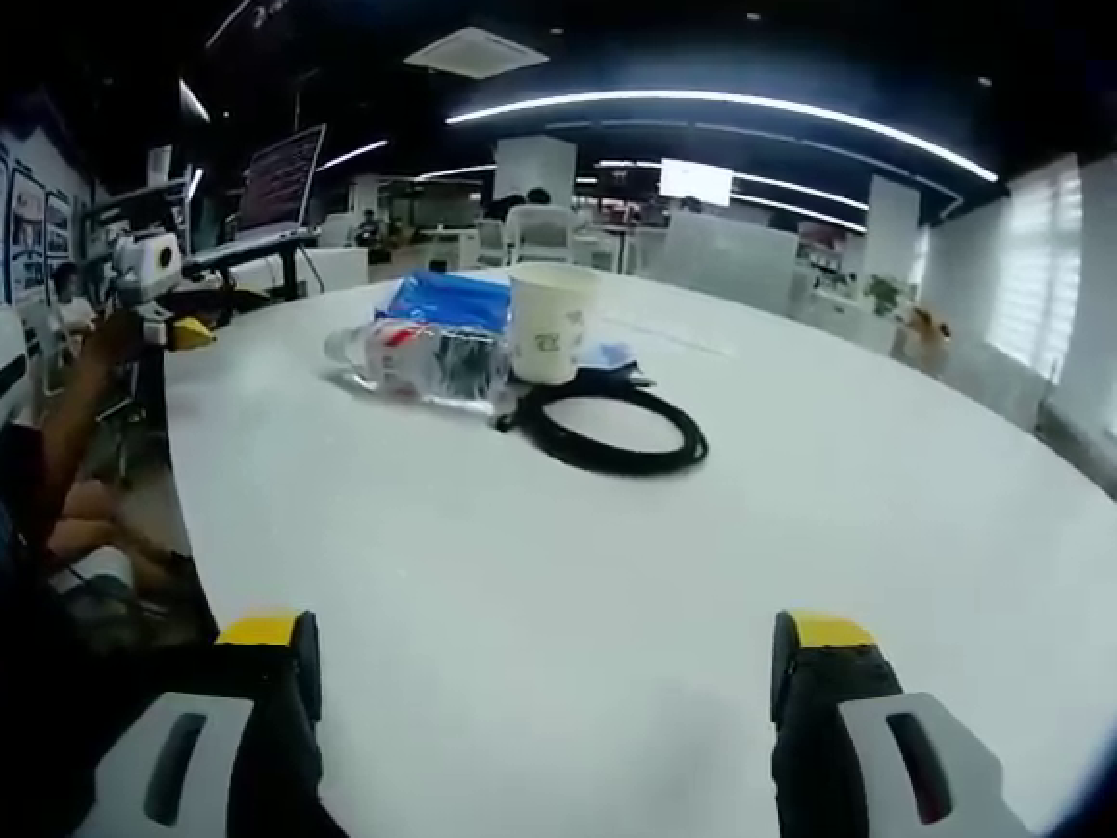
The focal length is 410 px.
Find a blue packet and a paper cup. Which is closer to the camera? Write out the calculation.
Blue packet: at (443, 299), depth ≈ 38.1 cm
Paper cup: at (553, 293), depth ≈ 27.2 cm
Comparison: 27.2 < 38.1
Closer: paper cup
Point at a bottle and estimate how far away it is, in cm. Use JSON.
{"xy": [455, 366], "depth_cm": 30.2}
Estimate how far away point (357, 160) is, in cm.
420.2
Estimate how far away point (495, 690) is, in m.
0.127
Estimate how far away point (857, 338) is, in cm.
195.8
